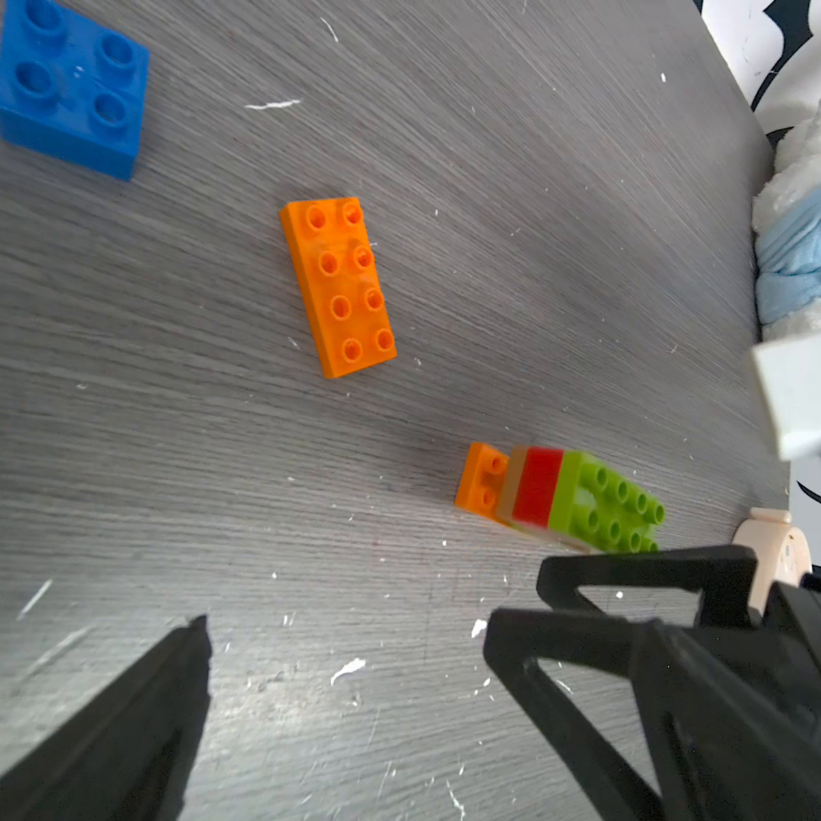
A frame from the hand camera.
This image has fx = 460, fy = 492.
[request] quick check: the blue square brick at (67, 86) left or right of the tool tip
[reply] left
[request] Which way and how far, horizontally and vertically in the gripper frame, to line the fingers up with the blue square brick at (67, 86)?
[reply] left 9.3 cm and up 10.2 cm
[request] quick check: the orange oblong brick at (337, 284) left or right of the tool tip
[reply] left
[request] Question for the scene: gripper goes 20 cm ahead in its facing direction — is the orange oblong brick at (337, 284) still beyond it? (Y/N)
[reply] N
